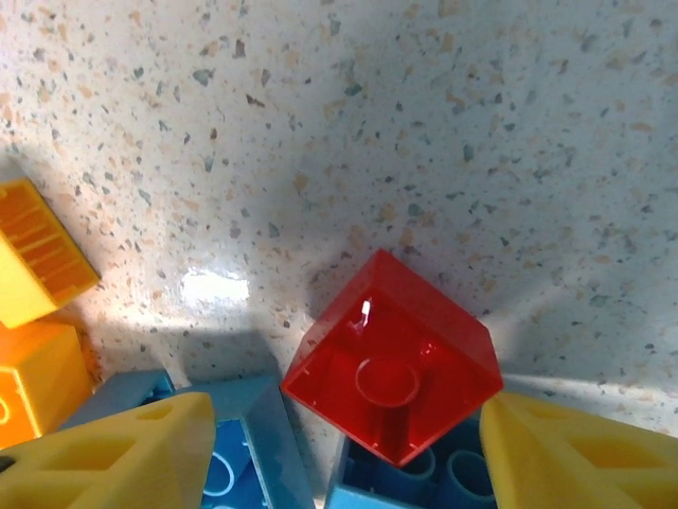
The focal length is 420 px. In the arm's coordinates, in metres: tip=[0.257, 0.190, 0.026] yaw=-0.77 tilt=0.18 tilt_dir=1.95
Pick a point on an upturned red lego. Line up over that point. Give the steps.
Upturned red lego: pixel (387, 355)
Spot straight below the gripper: (346, 412)
Gap right in the picture ≈ 0.009 m
Gap up in the picture ≈ 0.017 m
Picture right, in the arm's axes = (cos(yaw), sin(yaw)) = (cos(-0.77), sin(-0.77)) = (0.718, -0.696)
Picture up, in the arm's axes = (-sin(yaw), cos(yaw)) = (0.696, 0.718)
Move = gap right × picture right + gap up × picture up = 0.009 × (0.718, -0.696) + 0.017 × (0.696, 0.718) = (0.018, 0.006) m
Goal = tip + move = (0.257, 0.190) + (0.018, 0.006) = (0.275, 0.196) m
Distance to move = √(0.018² + 0.006²) = 0.019 m
Already lined up (within 0.02 m)? 0.019 < 0.02, so yes
